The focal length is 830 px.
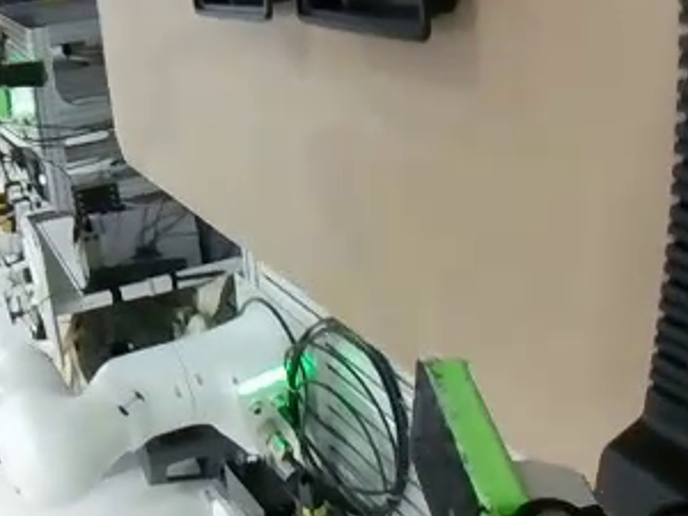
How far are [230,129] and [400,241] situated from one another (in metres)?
0.259

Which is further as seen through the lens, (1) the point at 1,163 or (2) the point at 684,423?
(1) the point at 1,163

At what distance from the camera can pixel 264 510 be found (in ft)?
3.876

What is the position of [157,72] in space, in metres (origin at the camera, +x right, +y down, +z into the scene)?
(-0.199, -0.199, 0.859)

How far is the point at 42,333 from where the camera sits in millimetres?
2616

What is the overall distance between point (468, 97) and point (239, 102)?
0.309 metres

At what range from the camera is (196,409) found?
1017 mm

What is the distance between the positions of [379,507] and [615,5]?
2.453 feet

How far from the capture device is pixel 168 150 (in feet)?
2.917

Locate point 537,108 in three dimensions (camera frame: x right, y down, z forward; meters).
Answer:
(0.093, -0.069, 0.386)

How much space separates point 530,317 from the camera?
428 millimetres

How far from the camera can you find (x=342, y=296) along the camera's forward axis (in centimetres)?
61.2

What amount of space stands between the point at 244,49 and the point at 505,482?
0.588 m

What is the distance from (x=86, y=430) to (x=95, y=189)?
1859 millimetres

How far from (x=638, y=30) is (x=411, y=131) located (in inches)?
7.24

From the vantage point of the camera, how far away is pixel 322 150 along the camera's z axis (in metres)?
0.584

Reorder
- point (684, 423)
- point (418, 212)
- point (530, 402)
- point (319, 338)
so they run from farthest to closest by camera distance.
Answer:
point (319, 338), point (418, 212), point (530, 402), point (684, 423)

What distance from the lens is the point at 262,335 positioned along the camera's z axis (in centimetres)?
107.9

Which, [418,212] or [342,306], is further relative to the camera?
[342,306]

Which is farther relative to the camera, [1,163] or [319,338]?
[1,163]

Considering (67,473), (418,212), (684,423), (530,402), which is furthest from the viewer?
(67,473)

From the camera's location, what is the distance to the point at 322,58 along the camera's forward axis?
551 mm

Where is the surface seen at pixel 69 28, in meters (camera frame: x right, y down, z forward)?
(-0.816, -0.686, 2.332)
